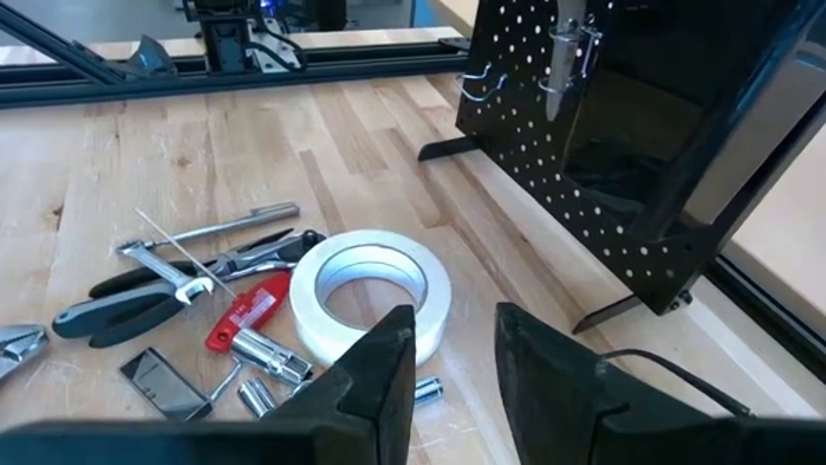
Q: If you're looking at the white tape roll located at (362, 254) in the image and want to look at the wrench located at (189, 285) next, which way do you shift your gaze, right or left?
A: Left.
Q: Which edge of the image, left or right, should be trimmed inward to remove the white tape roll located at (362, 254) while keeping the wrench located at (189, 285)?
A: Right.
